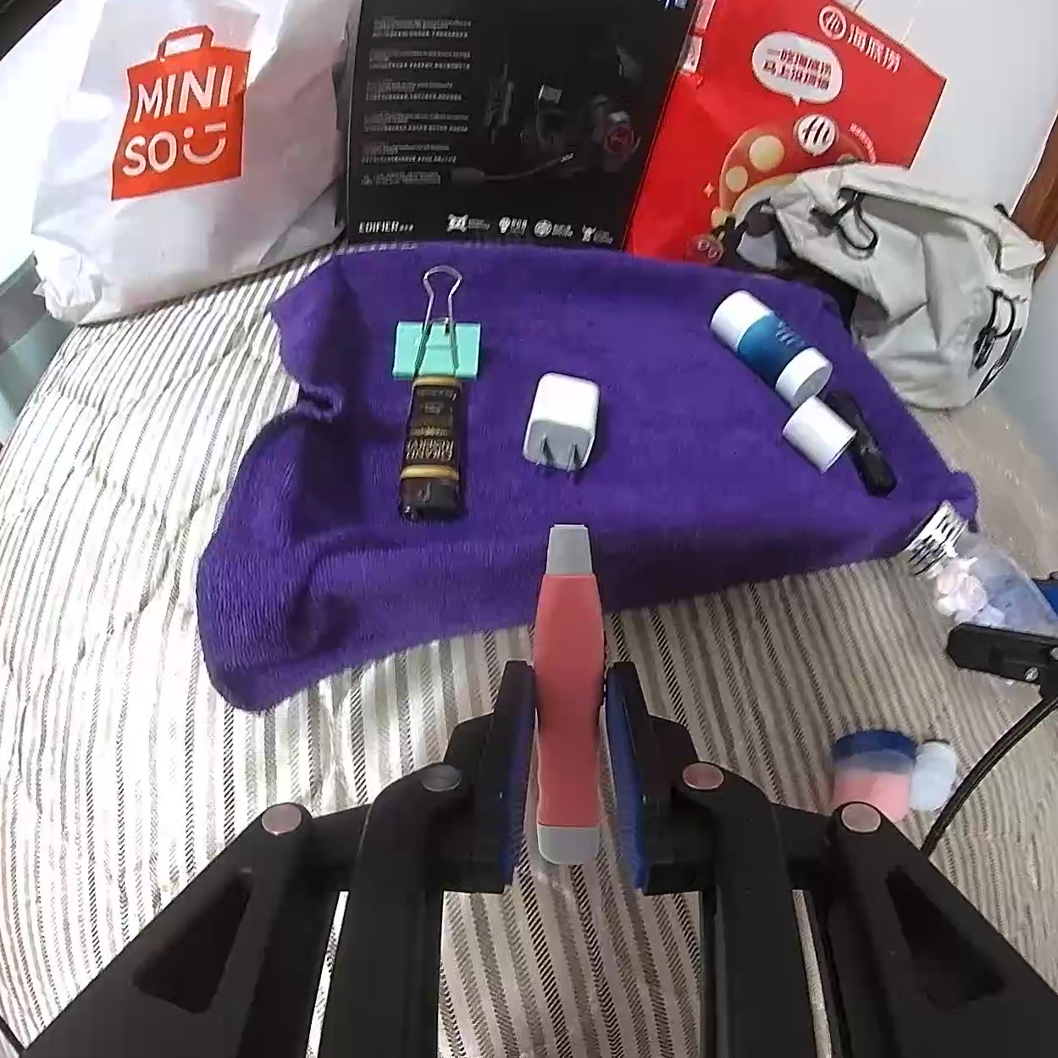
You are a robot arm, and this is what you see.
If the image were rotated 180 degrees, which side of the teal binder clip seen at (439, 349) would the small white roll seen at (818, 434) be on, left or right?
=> left
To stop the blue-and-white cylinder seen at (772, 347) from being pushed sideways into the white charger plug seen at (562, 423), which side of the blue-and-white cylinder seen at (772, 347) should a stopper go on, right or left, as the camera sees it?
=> left
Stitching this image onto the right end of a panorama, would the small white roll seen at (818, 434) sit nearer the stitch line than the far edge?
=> no
